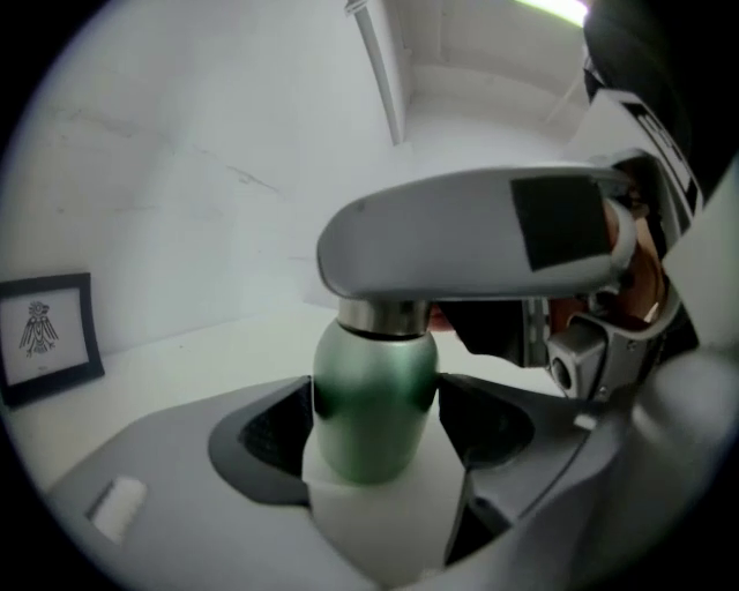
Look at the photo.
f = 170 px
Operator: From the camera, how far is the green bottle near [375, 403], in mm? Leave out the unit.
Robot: 89
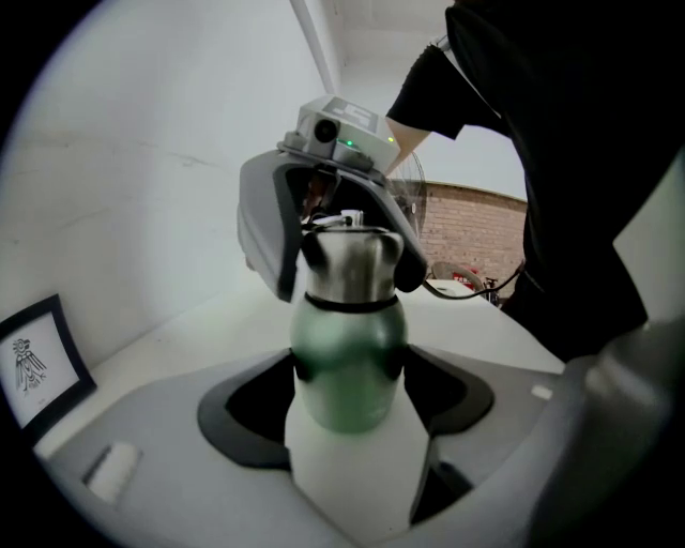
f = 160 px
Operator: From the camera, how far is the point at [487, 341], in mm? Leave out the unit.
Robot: 185
